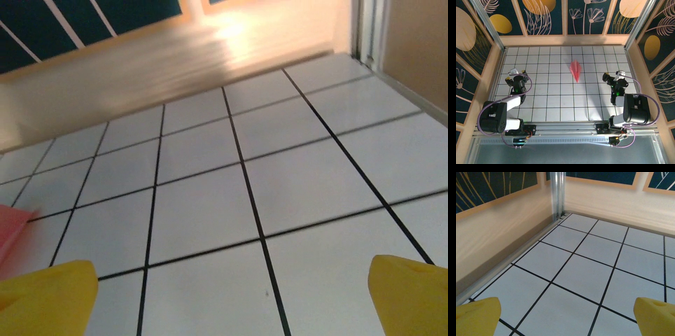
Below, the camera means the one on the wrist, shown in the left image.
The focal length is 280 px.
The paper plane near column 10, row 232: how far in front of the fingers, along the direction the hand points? 16 cm
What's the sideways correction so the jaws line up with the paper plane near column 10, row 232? Left by 23 cm
